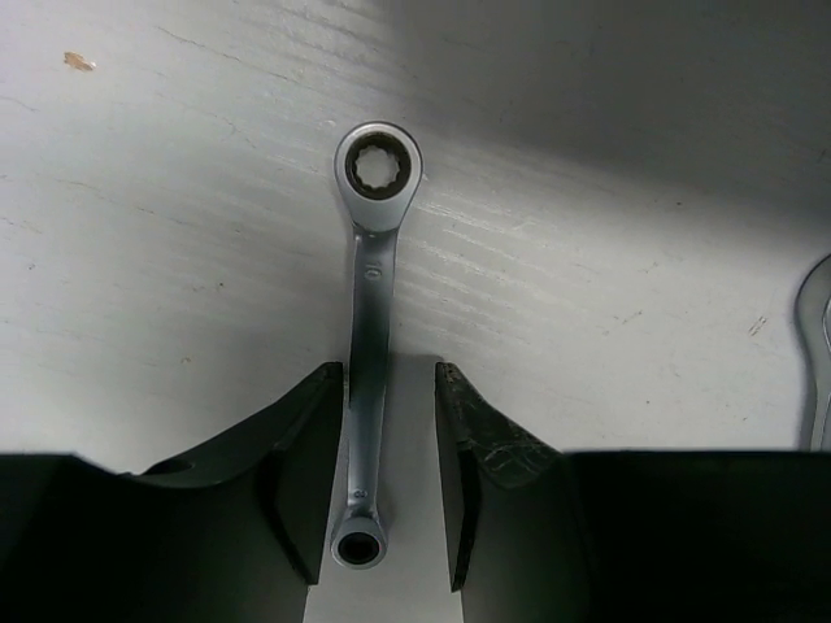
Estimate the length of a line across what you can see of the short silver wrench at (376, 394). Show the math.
Physical size ≈ 13.4 cm
Opposite edges: (375, 564), (378, 122)
Size in the image = √((378 - 375)² + (564 - 122)²) = 442 px
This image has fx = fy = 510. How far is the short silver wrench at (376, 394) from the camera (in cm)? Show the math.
Depth = focal length × physical size / size in the image = 510 × 13.4 / 442 = 15.5 cm
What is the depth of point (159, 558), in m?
0.053
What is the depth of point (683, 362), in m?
0.158
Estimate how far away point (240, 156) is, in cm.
13.1
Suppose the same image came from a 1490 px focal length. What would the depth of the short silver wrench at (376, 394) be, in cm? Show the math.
Depth = focal length × physical size / size in the image = 1490 × 13.4 / 442 = 45.2 cm
